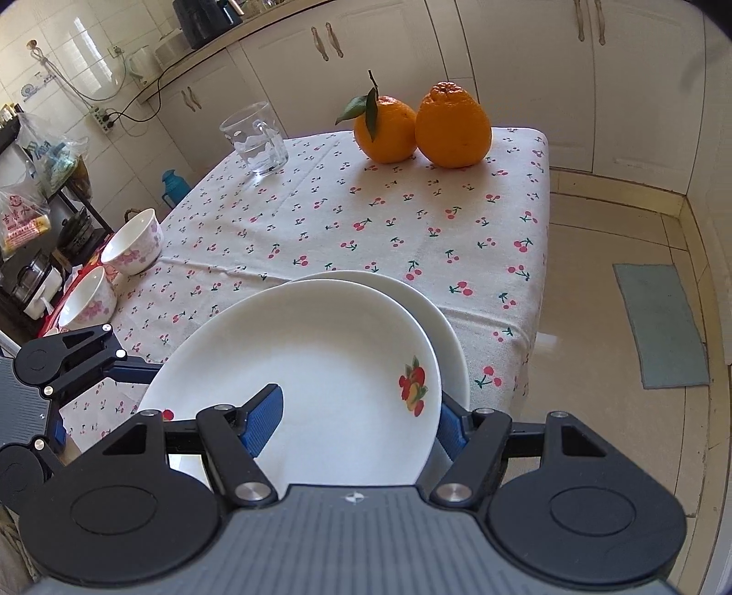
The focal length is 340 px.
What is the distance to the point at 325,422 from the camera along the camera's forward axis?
0.165 meters

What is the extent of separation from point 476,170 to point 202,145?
177.5cm

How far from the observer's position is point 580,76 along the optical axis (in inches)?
24.37

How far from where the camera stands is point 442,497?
2.18 inches

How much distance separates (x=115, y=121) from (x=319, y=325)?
1.947 m

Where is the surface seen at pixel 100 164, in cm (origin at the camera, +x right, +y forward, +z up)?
(-134.1, 128.9, 79.2)

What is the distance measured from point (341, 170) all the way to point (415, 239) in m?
0.175

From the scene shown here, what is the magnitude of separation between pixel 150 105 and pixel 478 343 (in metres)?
2.070

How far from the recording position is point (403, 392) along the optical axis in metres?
0.144

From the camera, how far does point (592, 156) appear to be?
2.638 ft

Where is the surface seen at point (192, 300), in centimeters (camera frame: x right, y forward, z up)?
(-17.4, 33.8, 1.6)

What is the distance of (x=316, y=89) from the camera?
42.12 inches

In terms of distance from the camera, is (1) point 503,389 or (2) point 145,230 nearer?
(1) point 503,389

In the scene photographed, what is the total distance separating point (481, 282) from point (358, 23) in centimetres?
104.6

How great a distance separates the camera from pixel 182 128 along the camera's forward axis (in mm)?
1505

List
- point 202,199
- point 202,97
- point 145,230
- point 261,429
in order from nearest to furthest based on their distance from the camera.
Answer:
point 261,429 < point 145,230 < point 202,199 < point 202,97

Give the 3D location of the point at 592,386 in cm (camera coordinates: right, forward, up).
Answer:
(53.9, 62.4, -16.4)

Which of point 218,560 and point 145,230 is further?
point 145,230

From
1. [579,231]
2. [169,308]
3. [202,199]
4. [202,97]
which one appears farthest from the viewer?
[202,97]

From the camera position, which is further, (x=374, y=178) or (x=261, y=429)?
(x=374, y=178)

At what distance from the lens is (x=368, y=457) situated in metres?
0.142

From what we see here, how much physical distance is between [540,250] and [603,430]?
0.587m

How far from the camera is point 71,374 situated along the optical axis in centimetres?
16.4
